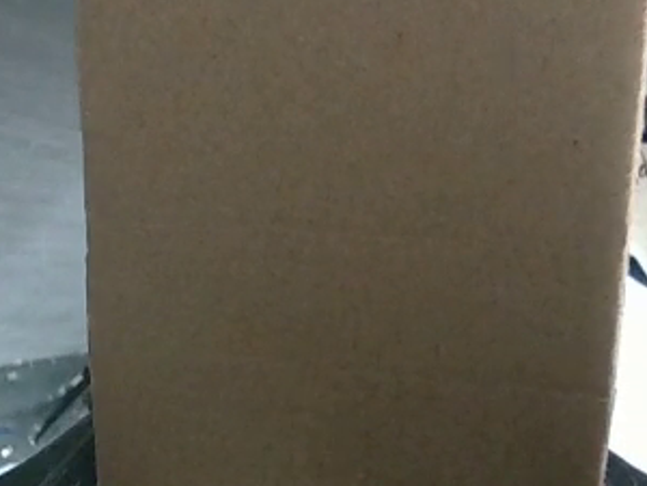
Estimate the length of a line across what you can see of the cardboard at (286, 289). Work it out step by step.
Physical size ≈ 5.1 cm
Opposite edges: (91, 289), (620, 289)
Size in pixels = 620 - 91 = 529 px
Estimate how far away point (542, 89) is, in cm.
7.4
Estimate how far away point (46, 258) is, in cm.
35.5
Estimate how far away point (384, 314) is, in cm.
8.1
